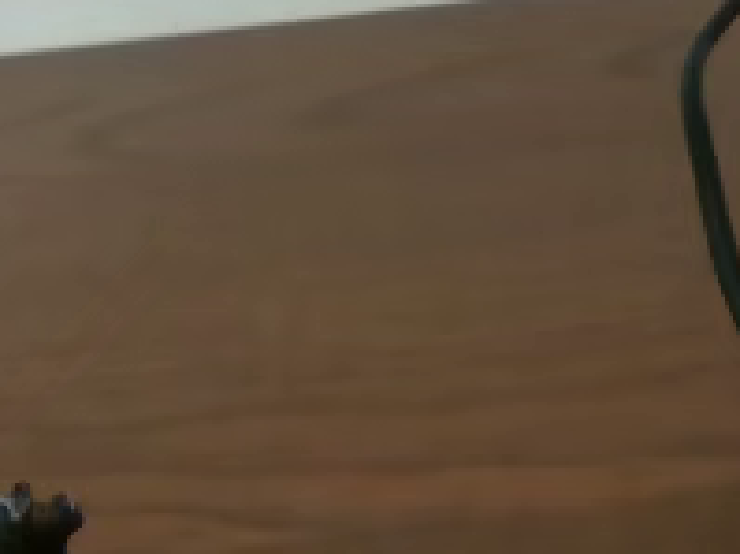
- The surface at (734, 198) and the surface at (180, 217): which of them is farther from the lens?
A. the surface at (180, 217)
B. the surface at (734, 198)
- A
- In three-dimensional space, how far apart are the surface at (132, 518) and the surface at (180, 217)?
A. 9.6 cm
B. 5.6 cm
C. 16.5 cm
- C
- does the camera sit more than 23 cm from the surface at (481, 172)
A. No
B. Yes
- B
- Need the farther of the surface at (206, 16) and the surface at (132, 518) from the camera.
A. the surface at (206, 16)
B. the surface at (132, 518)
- A
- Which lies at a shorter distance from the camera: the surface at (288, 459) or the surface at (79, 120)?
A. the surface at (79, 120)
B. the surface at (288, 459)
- B
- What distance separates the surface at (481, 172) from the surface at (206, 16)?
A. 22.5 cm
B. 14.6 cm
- A
